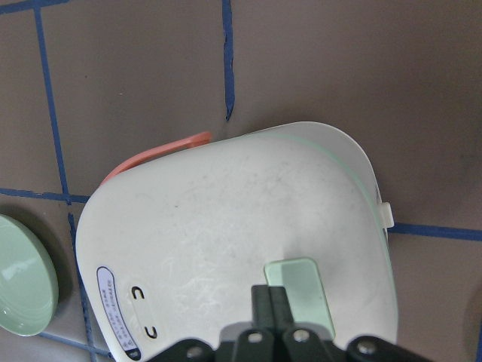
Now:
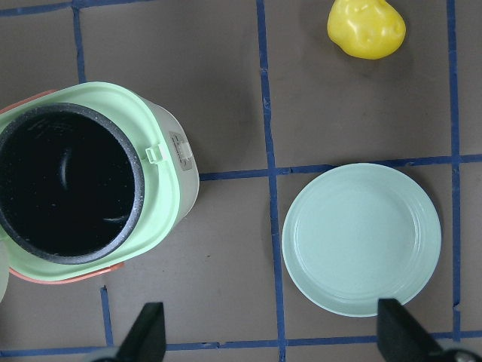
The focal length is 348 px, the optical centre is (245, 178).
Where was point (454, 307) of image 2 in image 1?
out of view
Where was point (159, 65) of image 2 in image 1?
[340, 59]
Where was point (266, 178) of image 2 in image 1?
out of view
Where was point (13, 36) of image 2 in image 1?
[145, 15]
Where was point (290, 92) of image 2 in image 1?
out of view
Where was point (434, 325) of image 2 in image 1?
out of view
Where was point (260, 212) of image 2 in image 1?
[470, 291]
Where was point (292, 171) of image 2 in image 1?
out of view
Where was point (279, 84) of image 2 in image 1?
out of view
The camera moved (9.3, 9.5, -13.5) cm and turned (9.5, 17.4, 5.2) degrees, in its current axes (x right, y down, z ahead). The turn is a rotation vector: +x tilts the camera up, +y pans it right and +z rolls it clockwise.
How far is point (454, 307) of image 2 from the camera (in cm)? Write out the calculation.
In image 1: out of view, so can't triangulate
Depth: about 47.4 cm
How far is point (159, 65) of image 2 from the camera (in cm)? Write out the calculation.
In image 1: (340, 59)
Lens distortion: small
With the camera's turn undone = (340, 59) rotated by (-9.5, -17.4, -5.2) degrees = (223, 121)
Disparity in x = 223 - 159 = 64 px
Pixels from centre = 223 - 245 = -22 px
Depth = (focal length * move right - pixels from centre * move ahead) / disparity = (348 * 9.3 - (-22) * (-13.5)) / 64 = (3236.4 - 297) / 64 = 2939.4 / 64 = 45.9 cm
